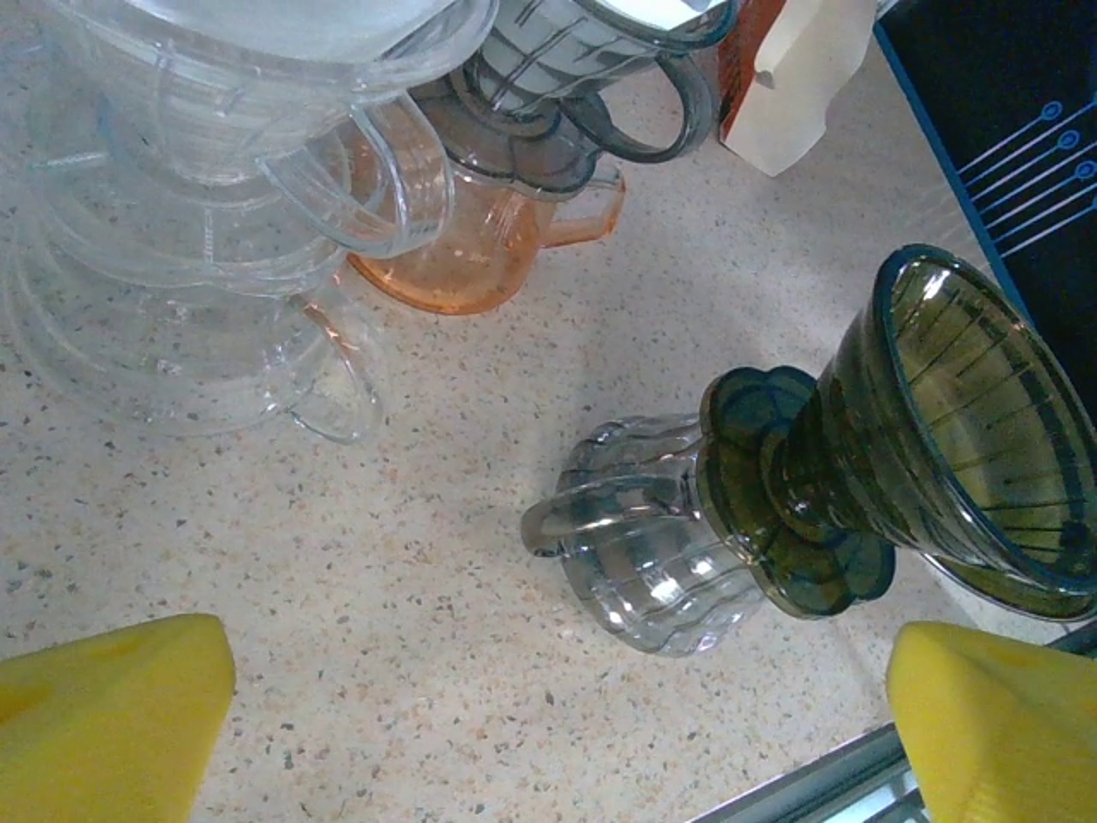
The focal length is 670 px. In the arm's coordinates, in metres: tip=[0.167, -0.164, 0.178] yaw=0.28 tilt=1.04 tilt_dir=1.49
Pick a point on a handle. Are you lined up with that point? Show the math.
Handle: pixel (588, 112)
Spot straight below the gripper: (301, 705)
Error right in the picture ≈ 0.038 m
Error up in the picture ≈ 0.184 m
Picture right, in the arm's axes = (cos(yaw), sin(yaw)) = (cos(0.28), sin(0.28)) = (0.961, 0.276)
Picture up, in the arm's axes = (-sin(yaw), cos(yaw)) = (-0.276, 0.961)
Move = error right × picture right + error up × picture up = 0.038 × (0.961, 0.276) + 0.184 × (-0.276, 0.961) = (-0.014, 0.187) m
Target = tip + move = (0.167, -0.164) + (-0.014, 0.187) = (0.153, 0.023) m
Distance to move = √((-0.014)² + 0.187²) = 0.188 m
Lined up (within 0.02 m)? 0.188 ≥ 0.02, so no
